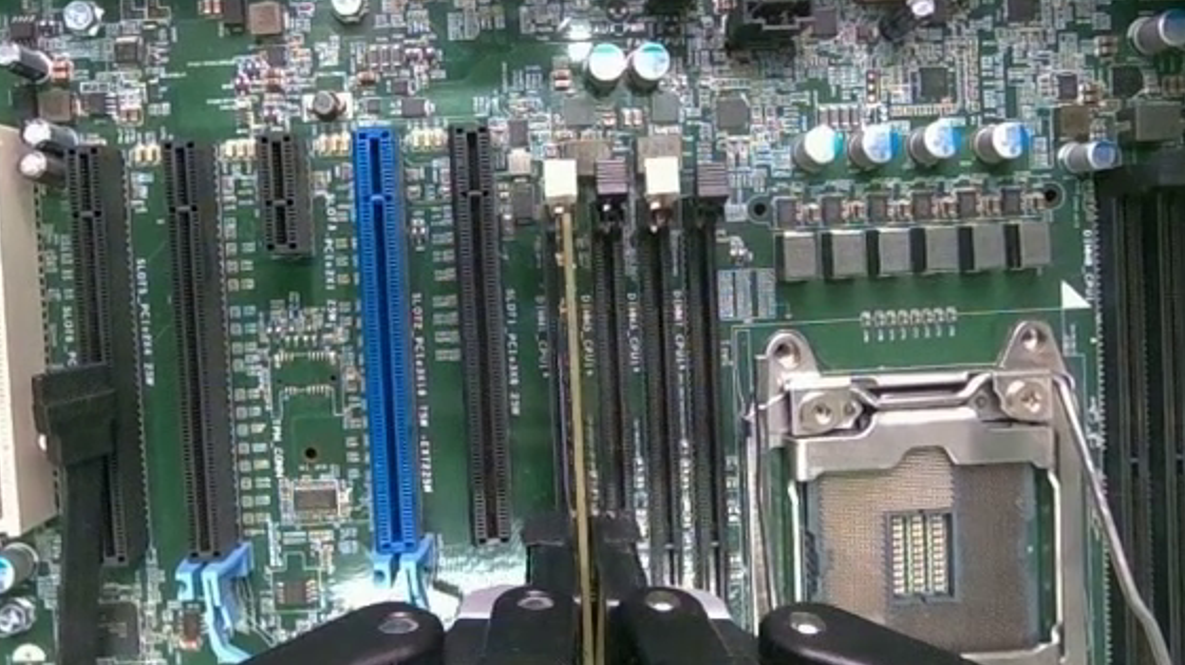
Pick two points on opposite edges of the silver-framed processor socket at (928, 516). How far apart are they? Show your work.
Real span ≈ 6.8 cm
Opposite edges: (787, 523), (1087, 509)
Apparent span = √((1087 − 787)² + (523 − 509)²) = 300 px
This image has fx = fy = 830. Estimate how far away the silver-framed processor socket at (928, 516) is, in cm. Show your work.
Distance = focal length × real span ÷ apparent span = 830 × 6.8 ÷ 300 = 18.8 cm
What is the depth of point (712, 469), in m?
0.185
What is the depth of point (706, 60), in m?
0.186
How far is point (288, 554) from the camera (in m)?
0.186
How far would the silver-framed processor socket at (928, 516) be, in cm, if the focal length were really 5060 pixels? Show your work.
Distance = focal length × real span ÷ apparent span = 5060 × 6.8 ÷ 300 = 114.7 cm
